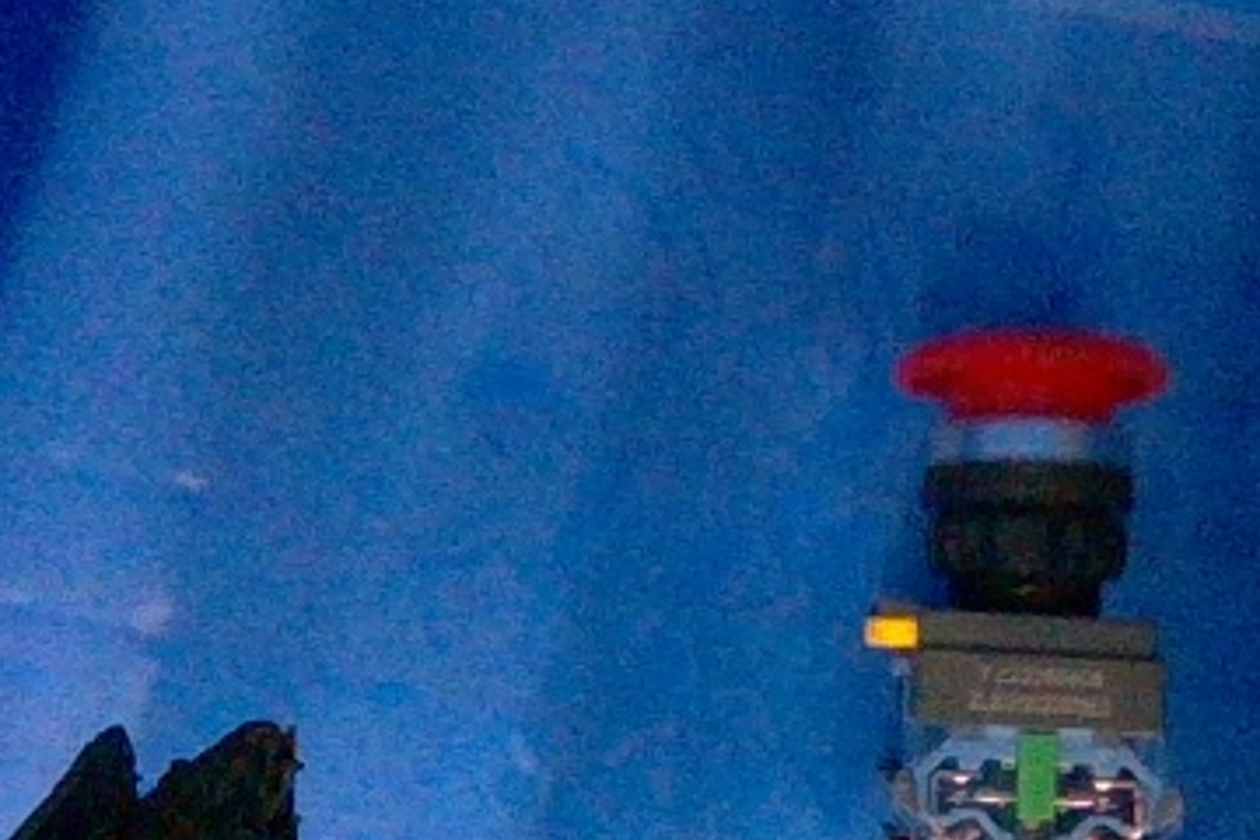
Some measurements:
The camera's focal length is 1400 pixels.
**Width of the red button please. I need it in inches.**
0.5

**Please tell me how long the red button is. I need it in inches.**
1.7

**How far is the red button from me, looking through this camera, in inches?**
8.7

